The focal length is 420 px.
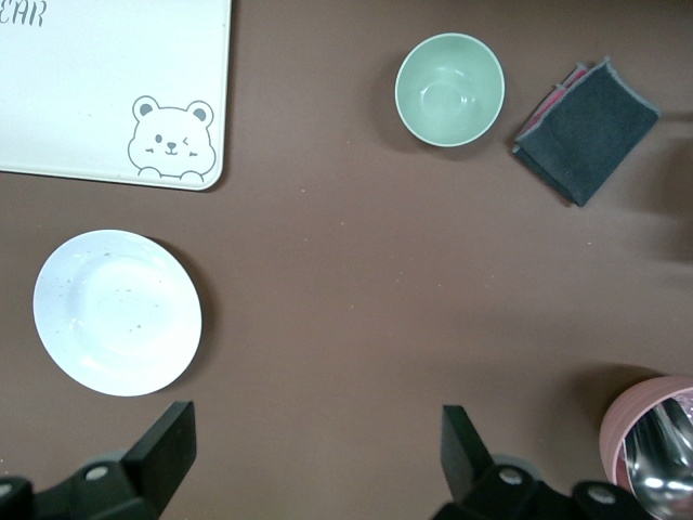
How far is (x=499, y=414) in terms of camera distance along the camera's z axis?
1.884 feet

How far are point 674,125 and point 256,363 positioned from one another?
2.007 feet

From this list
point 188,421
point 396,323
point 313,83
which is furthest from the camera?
point 396,323

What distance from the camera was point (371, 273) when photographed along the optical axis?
0.55 m

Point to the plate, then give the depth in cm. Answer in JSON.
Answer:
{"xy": [117, 311], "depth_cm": 57.4}

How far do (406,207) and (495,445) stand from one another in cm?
35.5

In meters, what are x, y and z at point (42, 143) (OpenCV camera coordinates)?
(-0.402, -0.155, 0.544)

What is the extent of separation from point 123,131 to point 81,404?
395mm

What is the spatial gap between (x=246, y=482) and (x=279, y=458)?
6.5 centimetres

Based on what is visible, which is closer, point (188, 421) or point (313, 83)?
point (188, 421)

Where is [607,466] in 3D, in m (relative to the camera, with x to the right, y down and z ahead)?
(0.309, 0.245, 0.496)

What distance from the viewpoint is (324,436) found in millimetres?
593

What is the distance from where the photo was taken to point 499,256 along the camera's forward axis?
54.1 cm

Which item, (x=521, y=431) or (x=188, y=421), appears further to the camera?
(x=521, y=431)

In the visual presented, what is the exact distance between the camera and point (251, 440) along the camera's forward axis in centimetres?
60.0

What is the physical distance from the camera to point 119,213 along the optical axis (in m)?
0.56

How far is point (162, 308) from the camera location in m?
0.57

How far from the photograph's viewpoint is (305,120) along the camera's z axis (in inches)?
20.72
